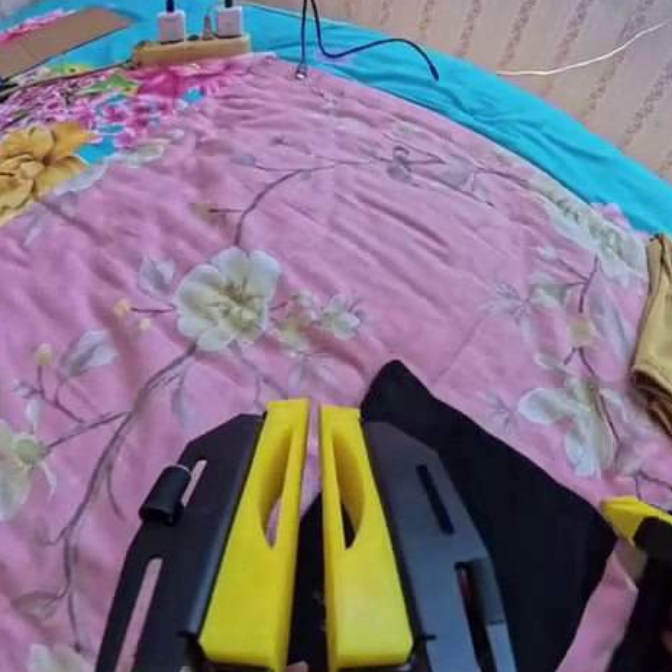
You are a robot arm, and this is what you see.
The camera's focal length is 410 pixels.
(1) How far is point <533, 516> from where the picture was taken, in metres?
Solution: 0.263 metres or so.
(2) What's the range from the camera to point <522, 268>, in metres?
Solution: Roughly 0.395 metres.
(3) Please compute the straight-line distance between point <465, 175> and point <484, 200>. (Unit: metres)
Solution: The distance is about 0.042 metres.
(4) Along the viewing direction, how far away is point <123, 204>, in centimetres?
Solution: I'd say 37.5 centimetres.
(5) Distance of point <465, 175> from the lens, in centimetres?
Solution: Its depth is about 45.9 centimetres.
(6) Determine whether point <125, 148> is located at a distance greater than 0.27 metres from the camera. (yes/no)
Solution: Yes
